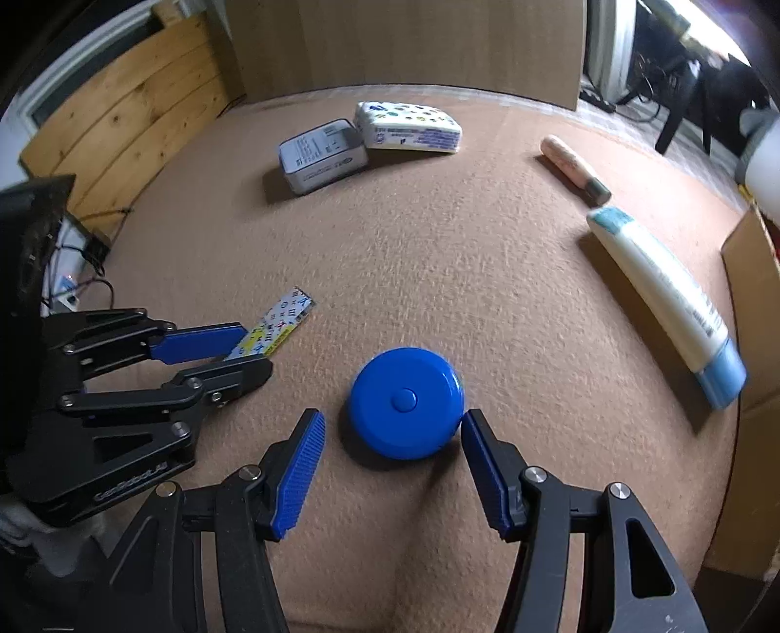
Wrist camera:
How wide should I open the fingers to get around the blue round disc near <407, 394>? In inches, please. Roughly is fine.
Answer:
2 in
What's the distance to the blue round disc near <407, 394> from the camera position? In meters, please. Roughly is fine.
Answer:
0.12 m
